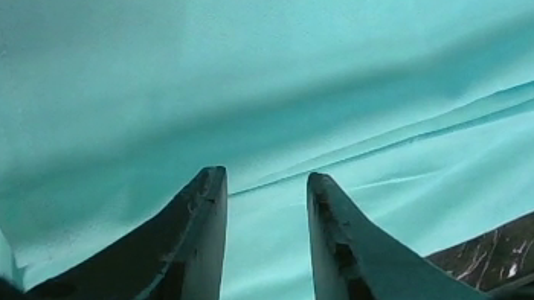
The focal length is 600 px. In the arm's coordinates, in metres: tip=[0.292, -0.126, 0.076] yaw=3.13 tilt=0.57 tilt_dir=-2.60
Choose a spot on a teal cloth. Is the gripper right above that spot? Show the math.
Teal cloth: pixel (466, 22)
Going straight down, the gripper lands at: (174, 67)
Error right in the picture ≈ 0.125 m
Error up in the picture ≈ -0.007 m (measured in the arm's xy plane; from this camera angle, the point appears above the landing spot)
Picture right, in the arm's axes = (cos(yaw), sin(yaw)) = (cos(3.13), sin(3.13)) = (-1.000, 0.012)
Picture up, in the arm's axes = (-sin(yaw), cos(yaw)) = (-0.012, -1.000)
Move = error right × picture right + error up × picture up = 0.125 × (-1.000, 0.012) + (-0.007) × (-0.012, -1.000) = (-0.125, 0.009) m
Goal = tip + move = (0.292, -0.126) + (-0.125, 0.009) = (0.167, -0.117) m
Length of the move = √((-0.125)² + 0.009²) = 0.125 m
Lined up (within 0.02 m)? 0.125 ≥ 0.02, so no
